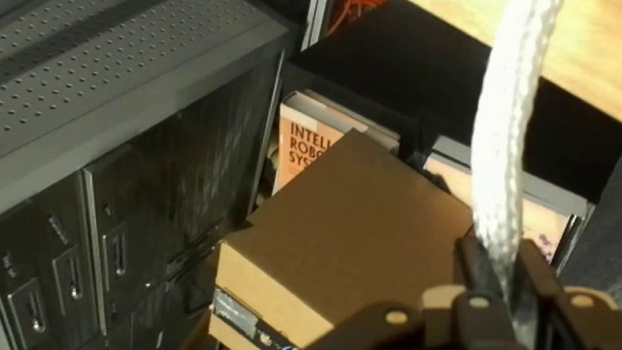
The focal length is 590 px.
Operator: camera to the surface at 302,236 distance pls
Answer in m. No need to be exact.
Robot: 0.66
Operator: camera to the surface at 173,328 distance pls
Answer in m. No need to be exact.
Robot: 1.76
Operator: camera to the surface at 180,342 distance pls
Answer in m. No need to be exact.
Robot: 1.88
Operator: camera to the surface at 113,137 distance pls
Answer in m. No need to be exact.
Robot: 1.01
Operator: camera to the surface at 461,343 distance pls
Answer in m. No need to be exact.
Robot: 0.10
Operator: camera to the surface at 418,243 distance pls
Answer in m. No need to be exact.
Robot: 0.69
